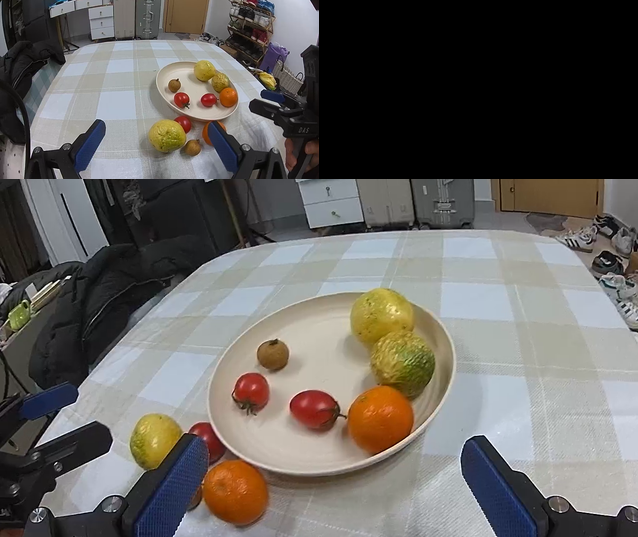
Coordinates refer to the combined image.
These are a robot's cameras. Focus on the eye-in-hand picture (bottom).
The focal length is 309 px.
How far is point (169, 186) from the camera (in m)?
1.789
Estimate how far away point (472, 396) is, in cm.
21.6
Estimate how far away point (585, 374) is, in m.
0.196
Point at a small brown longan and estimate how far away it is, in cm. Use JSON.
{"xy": [274, 354], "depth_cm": 26.9}
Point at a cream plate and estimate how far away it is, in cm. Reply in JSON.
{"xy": [336, 453], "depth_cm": 20.1}
